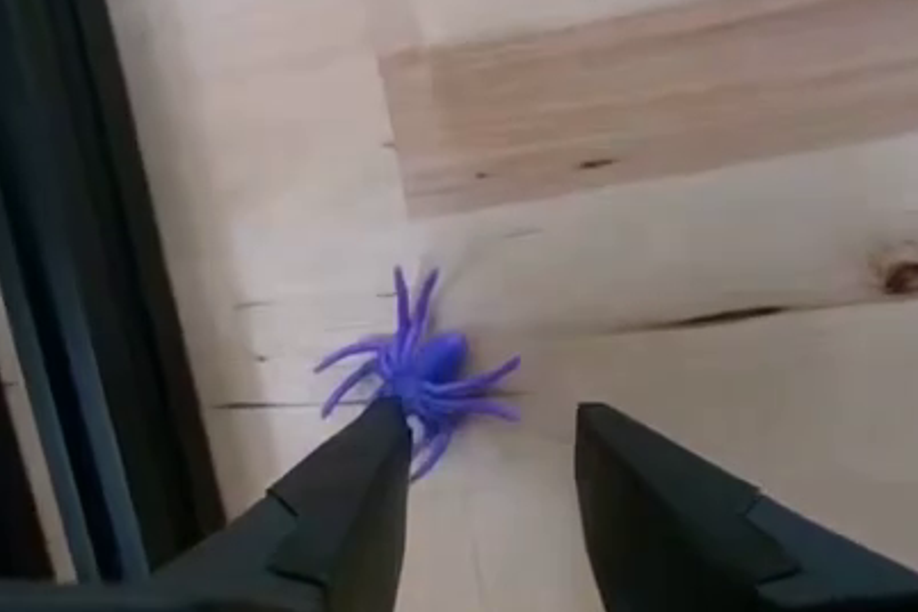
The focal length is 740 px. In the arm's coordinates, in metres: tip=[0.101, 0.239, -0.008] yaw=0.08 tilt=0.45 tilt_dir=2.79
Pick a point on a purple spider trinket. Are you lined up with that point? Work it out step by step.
Purple spider trinket: pixel (416, 361)
Spot straight below the gripper: (511, 432)
Offset right in the image ≈ -0.016 m
Offset up in the image ≈ 0.009 m
Image right, in the arm's axes = (cos(yaw), sin(yaw)) = (cos(0.08), sin(0.08)) = (0.997, 0.080)
Image up, in the arm's axes = (-sin(yaw), cos(yaw)) = (-0.080, 0.997)
Move = offset right × image right + offset up × image up = -0.016 × (0.997, 0.080) + 0.009 × (-0.080, 0.997) = (-0.017, 0.008) m
Goal = tip + move = (0.101, 0.239) + (-0.017, 0.008) = (0.084, 0.247) m
Length of the move = √((-0.017)² + 0.008²) = 0.019 m
Lined up (within 0.02 m)? 0.019 < 0.02, so yes
